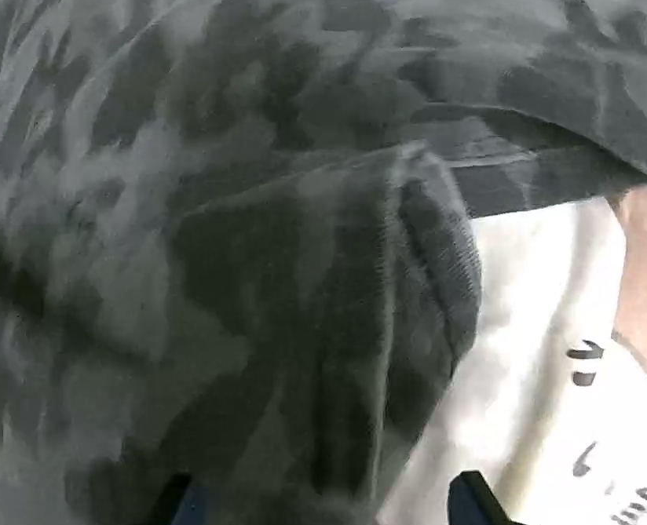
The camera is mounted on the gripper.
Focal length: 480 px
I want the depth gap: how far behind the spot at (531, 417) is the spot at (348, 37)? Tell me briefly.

About 0.026 meters further away.

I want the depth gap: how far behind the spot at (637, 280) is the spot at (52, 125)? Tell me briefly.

About 0.097 meters further away.

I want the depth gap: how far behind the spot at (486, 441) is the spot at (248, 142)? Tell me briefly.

About 0.036 meters further away.

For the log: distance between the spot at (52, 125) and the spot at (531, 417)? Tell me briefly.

Best guess: 0.276 meters.

